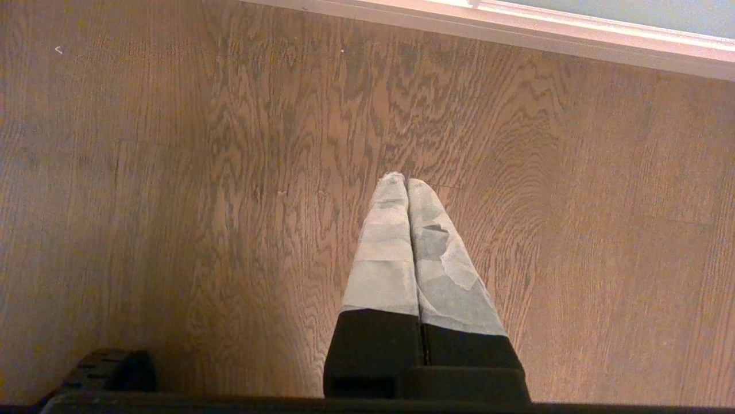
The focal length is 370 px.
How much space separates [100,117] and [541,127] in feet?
2.10

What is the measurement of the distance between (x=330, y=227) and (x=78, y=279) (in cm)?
38.2

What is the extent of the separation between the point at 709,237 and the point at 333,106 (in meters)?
0.61

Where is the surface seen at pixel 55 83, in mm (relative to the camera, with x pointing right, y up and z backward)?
(-444, 178, -522)

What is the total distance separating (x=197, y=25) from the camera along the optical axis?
52.0 cm

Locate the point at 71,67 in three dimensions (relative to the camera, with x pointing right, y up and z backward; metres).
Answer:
(-0.421, 0.200, -0.521)

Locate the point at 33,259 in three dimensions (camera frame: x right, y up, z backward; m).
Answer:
(-0.493, -0.076, -0.541)

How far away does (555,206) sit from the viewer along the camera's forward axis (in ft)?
1.82

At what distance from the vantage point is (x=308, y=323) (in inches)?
21.99

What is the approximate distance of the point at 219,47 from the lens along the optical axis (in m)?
0.52

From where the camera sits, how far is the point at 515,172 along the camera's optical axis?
54.8cm

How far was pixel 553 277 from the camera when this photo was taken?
1.854ft

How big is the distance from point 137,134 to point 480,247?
529 millimetres

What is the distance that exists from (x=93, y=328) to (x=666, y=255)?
2.903 ft

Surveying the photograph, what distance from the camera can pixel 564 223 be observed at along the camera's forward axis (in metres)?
0.56

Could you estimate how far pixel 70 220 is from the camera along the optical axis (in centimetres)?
53.8

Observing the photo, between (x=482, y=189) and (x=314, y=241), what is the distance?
0.26 metres

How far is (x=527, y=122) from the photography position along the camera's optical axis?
0.54m
